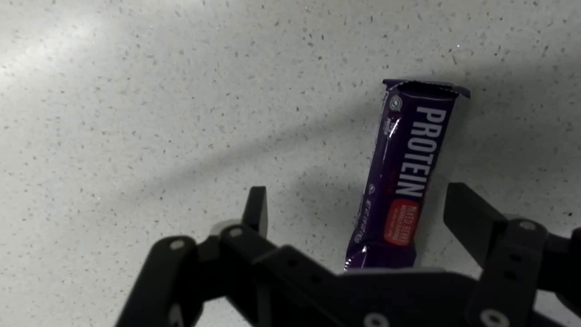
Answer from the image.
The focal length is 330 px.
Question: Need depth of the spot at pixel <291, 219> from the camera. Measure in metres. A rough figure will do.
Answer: ~0.24 metres

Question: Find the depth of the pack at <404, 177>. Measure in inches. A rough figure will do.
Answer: ~8 inches

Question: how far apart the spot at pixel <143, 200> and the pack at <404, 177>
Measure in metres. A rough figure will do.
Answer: ~0.19 metres

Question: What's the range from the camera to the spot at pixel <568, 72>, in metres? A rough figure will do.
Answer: ~0.20 metres

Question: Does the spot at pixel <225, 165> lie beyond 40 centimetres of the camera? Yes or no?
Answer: no

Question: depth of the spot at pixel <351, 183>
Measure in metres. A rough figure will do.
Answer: ~0.23 metres

